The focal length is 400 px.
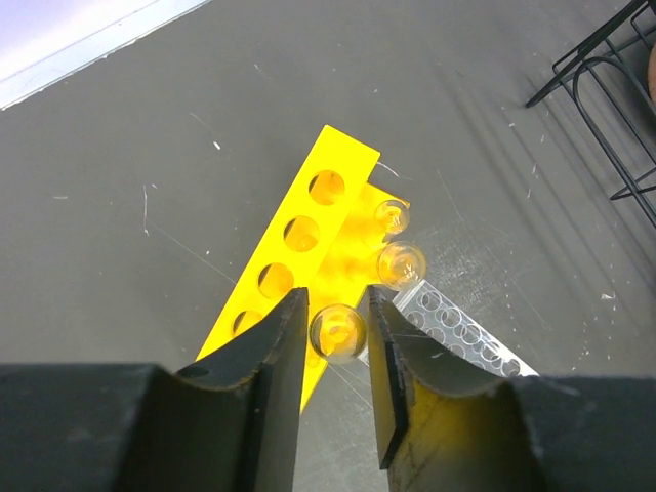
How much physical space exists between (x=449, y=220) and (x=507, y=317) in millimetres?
92

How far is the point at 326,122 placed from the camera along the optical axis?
13.38 inches

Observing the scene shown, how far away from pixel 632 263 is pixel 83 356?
1.504ft

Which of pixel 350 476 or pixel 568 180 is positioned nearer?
pixel 350 476

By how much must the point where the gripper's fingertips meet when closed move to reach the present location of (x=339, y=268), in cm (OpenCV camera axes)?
(0.4, -0.3, 16.4)

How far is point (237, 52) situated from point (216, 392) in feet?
1.18

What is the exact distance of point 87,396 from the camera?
3.3cm

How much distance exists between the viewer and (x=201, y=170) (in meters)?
0.34

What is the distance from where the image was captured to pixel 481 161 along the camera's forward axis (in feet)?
1.11

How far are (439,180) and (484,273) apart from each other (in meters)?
0.09

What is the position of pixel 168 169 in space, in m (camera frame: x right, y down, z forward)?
(-0.138, -0.065, 0.334)

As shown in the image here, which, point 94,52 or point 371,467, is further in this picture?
point 94,52

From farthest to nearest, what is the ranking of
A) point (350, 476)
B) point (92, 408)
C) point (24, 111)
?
point (24, 111)
point (350, 476)
point (92, 408)

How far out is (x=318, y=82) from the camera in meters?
0.34

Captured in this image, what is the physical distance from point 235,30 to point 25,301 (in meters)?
0.29

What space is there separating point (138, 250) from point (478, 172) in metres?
0.29

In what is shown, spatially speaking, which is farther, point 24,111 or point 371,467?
point 24,111

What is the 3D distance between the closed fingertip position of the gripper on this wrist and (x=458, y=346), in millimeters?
180

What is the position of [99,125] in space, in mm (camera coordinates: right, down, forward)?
(-198, -103, 337)

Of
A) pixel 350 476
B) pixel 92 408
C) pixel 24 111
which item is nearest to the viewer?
pixel 92 408

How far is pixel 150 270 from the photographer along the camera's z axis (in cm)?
32.6

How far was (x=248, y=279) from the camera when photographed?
0.24 m

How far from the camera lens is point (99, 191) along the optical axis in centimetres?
33.2

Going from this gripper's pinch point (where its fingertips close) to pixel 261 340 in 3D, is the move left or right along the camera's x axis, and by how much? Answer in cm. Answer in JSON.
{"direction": "left", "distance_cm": 1.8}

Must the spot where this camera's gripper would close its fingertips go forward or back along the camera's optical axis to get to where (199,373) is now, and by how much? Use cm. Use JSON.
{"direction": "back", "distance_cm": 7.7}

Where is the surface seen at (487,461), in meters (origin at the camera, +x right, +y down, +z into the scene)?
(0.014, 0.019, 0.036)

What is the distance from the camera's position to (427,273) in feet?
1.08
